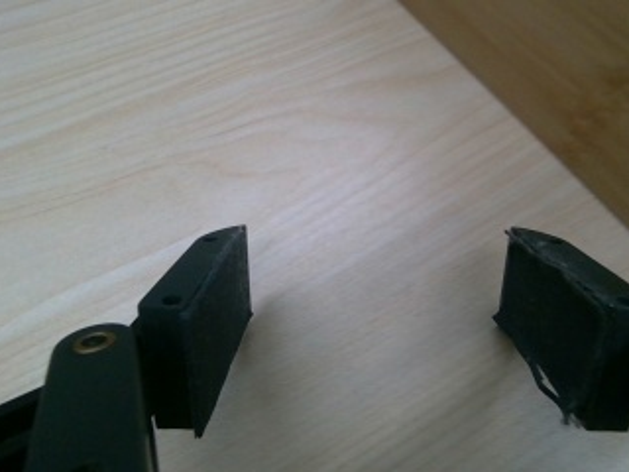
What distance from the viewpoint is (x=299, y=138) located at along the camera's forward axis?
13.7cm

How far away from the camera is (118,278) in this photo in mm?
118

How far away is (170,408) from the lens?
6.9 cm

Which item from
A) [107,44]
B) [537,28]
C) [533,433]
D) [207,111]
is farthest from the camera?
[107,44]

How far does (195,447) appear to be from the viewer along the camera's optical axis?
96mm

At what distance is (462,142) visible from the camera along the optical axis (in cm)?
13.2

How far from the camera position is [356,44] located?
157 mm

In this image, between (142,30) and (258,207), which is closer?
(258,207)

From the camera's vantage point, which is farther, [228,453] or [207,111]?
[207,111]

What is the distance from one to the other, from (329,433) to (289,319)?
0.028m

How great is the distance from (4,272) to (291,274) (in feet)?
0.257

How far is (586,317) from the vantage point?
0.215 feet

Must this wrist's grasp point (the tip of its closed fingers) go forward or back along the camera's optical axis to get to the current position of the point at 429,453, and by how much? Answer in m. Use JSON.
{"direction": "back", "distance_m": 0.021}

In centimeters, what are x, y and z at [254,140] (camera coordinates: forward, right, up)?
(13.8, -1.9, 3.0)

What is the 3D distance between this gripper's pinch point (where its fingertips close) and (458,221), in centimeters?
2.7

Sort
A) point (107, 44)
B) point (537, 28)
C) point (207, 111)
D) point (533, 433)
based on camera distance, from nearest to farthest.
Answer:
point (533, 433) → point (537, 28) → point (207, 111) → point (107, 44)

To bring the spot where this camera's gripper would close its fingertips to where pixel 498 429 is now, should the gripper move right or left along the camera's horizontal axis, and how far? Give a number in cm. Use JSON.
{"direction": "right", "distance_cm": 2.4}

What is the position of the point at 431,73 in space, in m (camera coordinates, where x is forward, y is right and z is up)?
(0.147, 0.041, 0.057)

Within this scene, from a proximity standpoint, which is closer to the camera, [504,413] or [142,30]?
[504,413]

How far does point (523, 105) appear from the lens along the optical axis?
0.129 meters

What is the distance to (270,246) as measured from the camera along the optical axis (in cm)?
11.9

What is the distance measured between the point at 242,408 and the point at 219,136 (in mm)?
83

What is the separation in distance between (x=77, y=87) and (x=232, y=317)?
0.119m

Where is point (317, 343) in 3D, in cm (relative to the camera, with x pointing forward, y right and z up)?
(10.5, 0.1, -2.6)

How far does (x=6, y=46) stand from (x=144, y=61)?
0.183 feet

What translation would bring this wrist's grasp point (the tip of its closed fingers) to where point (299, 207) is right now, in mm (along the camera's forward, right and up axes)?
(12, -21, 16)

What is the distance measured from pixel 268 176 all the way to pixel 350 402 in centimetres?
6.9
